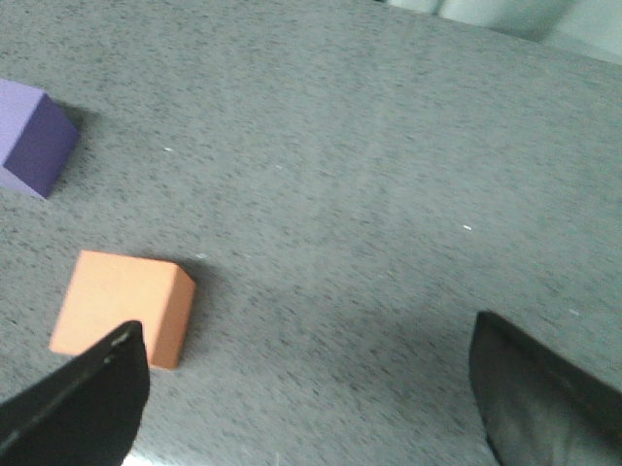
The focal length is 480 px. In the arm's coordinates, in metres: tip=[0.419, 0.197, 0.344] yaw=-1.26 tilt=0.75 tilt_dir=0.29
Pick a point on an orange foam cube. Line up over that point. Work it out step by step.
Orange foam cube: at (115, 288)
Where the gripper would land: (316, 397)
Error right in the image ≈ -0.118 m
Error up in the image ≈ 0.060 m
Image right, in the arm's axes = (cos(yaw), sin(yaw)) = (cos(-1.26), sin(-1.26)) = (0.306, -0.952)
Image up, in the arm's axes = (-sin(yaw), cos(yaw)) = (0.952, 0.306)
Move = error right × image right + error up × image up = -0.118 × (0.306, -0.952) + 0.060 × (0.952, 0.306) = (0.021, 0.131) m
Goal = tip + move = (0.419, 0.197) + (0.021, 0.131) = (0.440, 0.328) m
Length of the move = √(0.021² + 0.131²) = 0.133 m
Lined up already (within 0.02 m)? 0.133 ≥ 0.02, so no
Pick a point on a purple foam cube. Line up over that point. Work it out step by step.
Purple foam cube: at (37, 135)
Where the gripper would land: (316, 397)
Error right in the image ≈ -0.188 m
Error up in the image ≈ 0.172 m
Image right, in the arm's axes = (cos(yaw), sin(yaw)) = (cos(-1.26), sin(-1.26)) = (0.306, -0.952)
Image up, in the arm's axes = (-sin(yaw), cos(yaw)) = (0.952, 0.306)
Move = error right × image right + error up × image up = -0.188 × (0.306, -0.952) + 0.172 × (0.952, 0.306) = (0.106, 0.232) m
Goal = tip + move = (0.419, 0.197) + (0.106, 0.232) = (0.525, 0.429) m
Length of the move = √(0.106² + 0.232²) = 0.255 m
Lined up already (within 0.02 m)? 0.255 ≥ 0.02, so no
